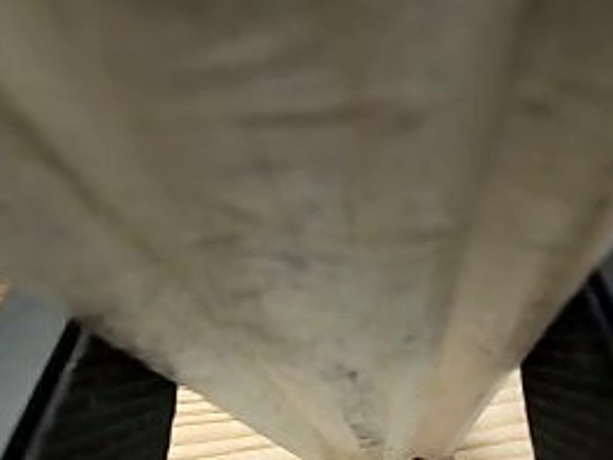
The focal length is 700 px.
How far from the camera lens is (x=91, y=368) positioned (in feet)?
0.227

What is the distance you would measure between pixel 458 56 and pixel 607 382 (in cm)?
3.9

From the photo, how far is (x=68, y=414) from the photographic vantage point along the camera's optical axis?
0.065m

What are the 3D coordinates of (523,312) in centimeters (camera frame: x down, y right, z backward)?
(0.8, 2.1, -6.9)

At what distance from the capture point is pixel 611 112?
4.5cm

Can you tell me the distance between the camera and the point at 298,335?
6.9cm

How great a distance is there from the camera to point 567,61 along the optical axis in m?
0.041

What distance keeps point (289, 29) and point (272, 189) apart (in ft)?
0.047

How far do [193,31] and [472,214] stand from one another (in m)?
0.026

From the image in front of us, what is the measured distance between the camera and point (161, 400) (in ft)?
0.278

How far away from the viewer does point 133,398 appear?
0.077 m

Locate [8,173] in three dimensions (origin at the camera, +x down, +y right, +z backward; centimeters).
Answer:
(-0.4, -2.1, -4.9)

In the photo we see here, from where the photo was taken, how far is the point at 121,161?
4.8 cm

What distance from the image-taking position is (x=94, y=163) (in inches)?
1.92

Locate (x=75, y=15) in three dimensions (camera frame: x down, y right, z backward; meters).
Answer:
(-0.012, -0.013, -0.039)
